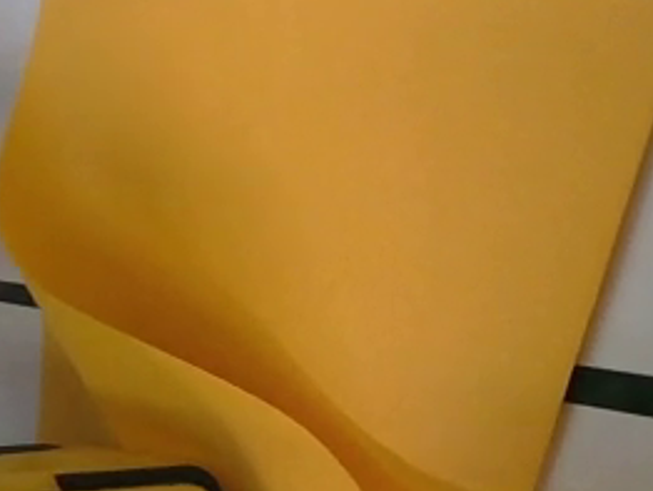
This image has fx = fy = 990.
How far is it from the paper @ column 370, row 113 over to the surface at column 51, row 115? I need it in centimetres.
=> 6.3
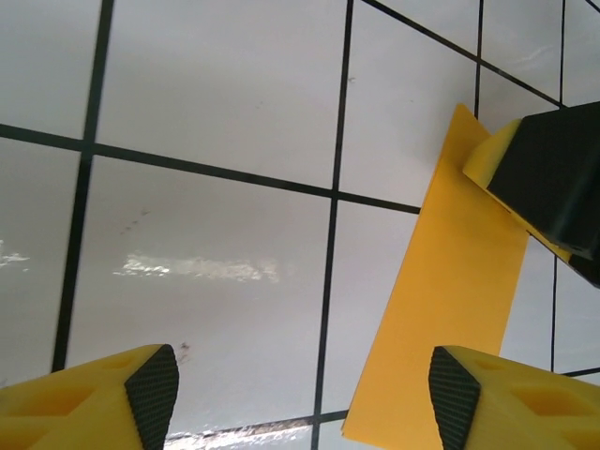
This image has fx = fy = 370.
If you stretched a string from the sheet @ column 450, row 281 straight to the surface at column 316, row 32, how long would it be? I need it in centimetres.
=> 14.8
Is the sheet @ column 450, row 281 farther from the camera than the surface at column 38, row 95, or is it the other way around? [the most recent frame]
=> sheet @ column 450, row 281
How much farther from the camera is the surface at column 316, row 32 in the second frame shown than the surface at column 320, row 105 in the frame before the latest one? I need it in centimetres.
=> 5.3
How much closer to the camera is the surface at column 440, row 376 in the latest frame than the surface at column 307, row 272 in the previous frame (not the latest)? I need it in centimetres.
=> 3.1
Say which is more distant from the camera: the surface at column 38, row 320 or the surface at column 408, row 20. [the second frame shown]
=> surface at column 408, row 20
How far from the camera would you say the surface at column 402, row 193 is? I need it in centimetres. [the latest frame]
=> 19.2
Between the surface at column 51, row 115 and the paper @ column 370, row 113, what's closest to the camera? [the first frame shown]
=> paper @ column 370, row 113
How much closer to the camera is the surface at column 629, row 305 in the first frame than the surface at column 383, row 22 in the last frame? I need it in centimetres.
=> 9.7
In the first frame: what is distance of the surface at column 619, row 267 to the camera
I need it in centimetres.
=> 9.1
